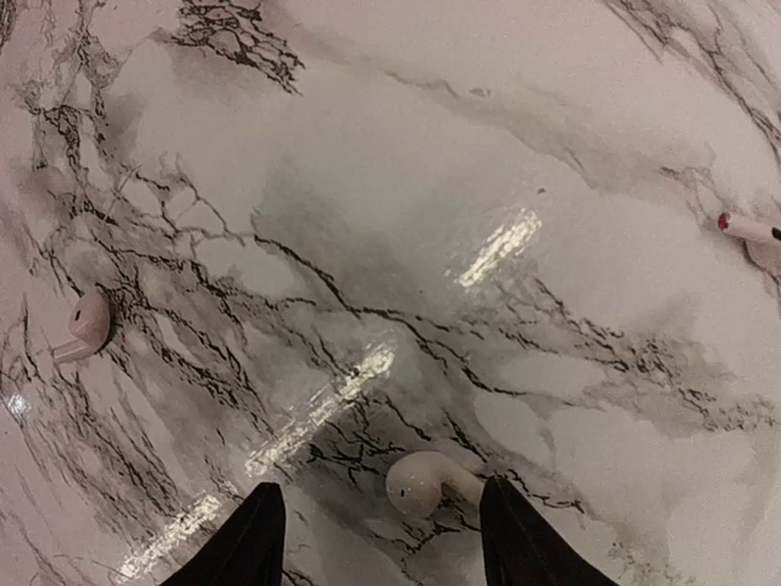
Should the end effector go left or right so it's aligned with the white earbud near (x=90, y=318)?
A) right
B) left
=> B
Based on the hand-eye camera, up or down to aim at the white earbud near (x=90, y=318)?
A) down
B) up
=> B
